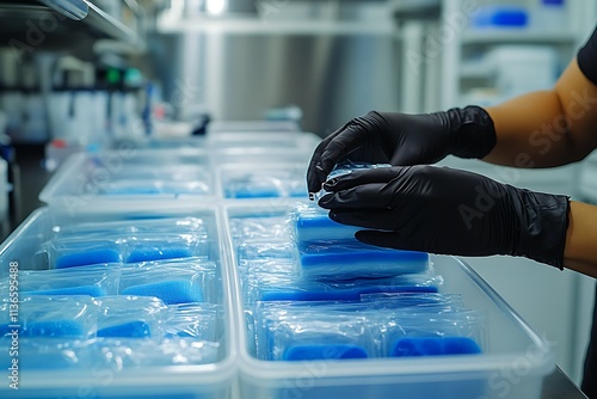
Depth check: is the clear plastic container at pixel x=263, y=180 in front of the black nitrile glove at pixel x=448, y=212 from the camera's point of view? Yes or no? -> no
Compute the depth of the black glove cuff at pixel x=542, y=226 in camera coordinates. Use cm. -> 81.2 centimetres
Is the blue gel pack at pixel x=338, y=293 set back farther from the camera than the spot at x=537, y=111? Yes or no? -> no
